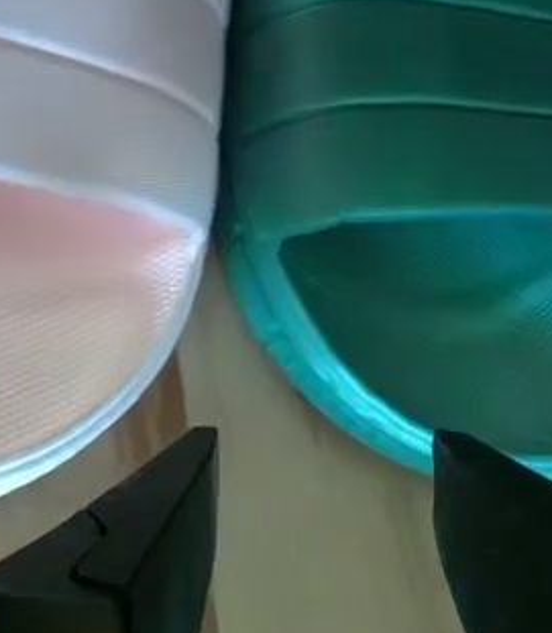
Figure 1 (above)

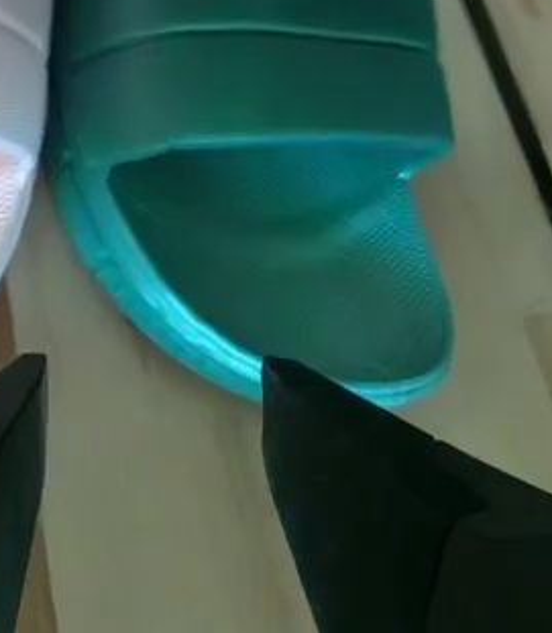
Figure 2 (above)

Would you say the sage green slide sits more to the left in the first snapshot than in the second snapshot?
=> no
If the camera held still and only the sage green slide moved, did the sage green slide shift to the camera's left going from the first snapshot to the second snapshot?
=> yes
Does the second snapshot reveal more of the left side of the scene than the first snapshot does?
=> no
